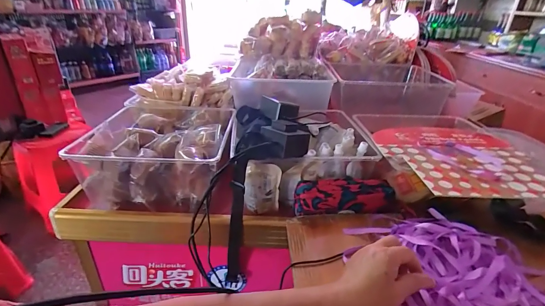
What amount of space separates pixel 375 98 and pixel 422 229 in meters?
0.719

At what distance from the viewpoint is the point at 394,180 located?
1.965 ft

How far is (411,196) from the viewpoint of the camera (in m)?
0.591

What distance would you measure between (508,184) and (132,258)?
74.3 centimetres

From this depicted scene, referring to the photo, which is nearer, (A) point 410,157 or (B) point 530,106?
(A) point 410,157

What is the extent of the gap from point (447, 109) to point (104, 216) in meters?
1.170

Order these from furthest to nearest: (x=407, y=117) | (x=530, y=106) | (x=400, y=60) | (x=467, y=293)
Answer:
(x=530, y=106), (x=400, y=60), (x=407, y=117), (x=467, y=293)

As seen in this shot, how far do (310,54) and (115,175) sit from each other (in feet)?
2.727

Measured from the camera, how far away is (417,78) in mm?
1055

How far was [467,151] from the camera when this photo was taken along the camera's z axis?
59.3 cm

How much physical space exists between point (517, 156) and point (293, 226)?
463 millimetres

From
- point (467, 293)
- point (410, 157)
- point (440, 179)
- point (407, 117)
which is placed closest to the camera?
point (467, 293)

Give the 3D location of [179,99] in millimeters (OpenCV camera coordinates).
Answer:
(-269, -155, 858)

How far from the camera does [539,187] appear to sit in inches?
19.15

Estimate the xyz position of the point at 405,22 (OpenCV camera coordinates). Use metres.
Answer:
(0.504, -0.495, 1.118)

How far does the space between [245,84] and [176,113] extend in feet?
0.666

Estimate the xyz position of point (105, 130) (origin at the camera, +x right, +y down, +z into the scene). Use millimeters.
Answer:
(-351, -48, 622)

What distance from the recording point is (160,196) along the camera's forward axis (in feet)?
2.170

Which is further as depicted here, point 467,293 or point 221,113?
point 221,113

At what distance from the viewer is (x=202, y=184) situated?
2.044 ft

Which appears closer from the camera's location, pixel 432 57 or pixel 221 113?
pixel 221 113

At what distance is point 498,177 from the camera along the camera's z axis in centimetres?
50.5

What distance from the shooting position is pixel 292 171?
0.590m
